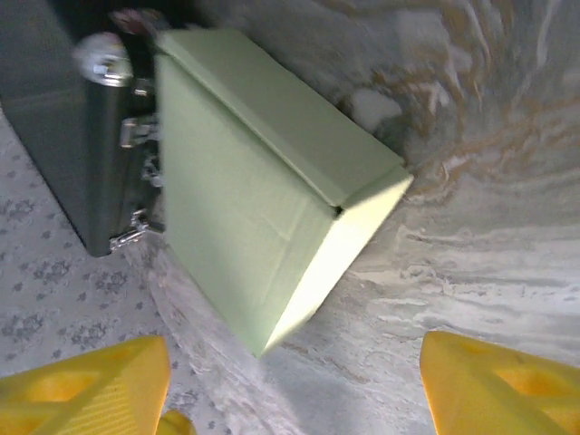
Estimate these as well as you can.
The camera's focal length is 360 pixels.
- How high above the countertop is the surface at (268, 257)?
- 4.5 cm
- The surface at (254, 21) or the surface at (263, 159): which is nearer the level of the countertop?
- The surface at (254, 21)
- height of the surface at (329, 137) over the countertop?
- 2.2 cm
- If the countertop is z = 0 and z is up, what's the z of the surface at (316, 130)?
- 2.4 cm
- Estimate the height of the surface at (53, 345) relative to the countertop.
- 14.0 cm
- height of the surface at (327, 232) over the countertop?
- 4.5 cm
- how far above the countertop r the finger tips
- 7.8 cm
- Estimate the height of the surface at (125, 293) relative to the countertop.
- 2.0 cm
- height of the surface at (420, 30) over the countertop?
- 0.0 cm
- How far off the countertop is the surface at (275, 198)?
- 4.5 cm
